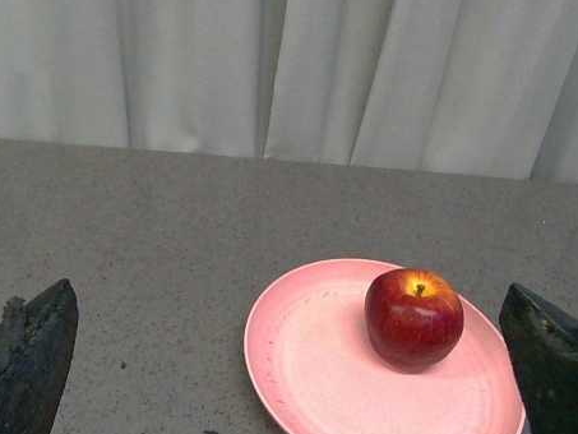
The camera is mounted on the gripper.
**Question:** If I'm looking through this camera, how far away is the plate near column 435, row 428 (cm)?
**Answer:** ~38.7 cm.

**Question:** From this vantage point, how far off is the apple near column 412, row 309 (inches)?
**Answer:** ~15.7 in.

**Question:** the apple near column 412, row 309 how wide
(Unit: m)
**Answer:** ~0.076 m.

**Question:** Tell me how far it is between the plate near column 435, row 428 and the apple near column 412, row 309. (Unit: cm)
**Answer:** ~9.1 cm.

